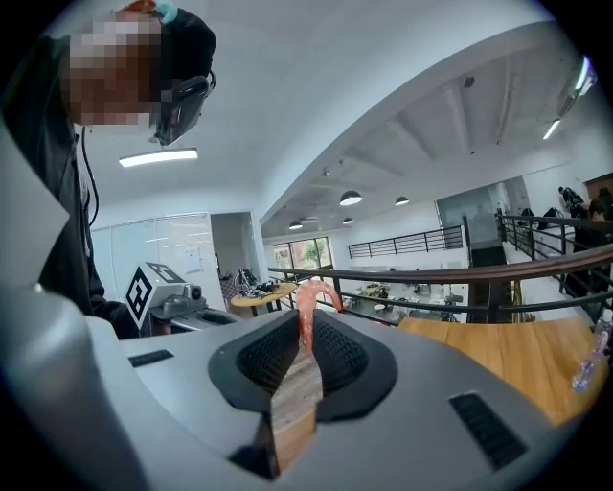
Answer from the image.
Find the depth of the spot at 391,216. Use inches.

202.3 inches or so.

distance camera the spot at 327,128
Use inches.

Maybe 38.5 inches.

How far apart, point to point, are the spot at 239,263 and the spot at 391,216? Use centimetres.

Just about 584.4 centimetres.

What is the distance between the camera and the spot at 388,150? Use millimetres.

Its depth is about 3080 millimetres.

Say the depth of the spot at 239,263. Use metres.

The camera is 4.565 metres from the spot at 239,263.

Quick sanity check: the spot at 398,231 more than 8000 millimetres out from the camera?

no

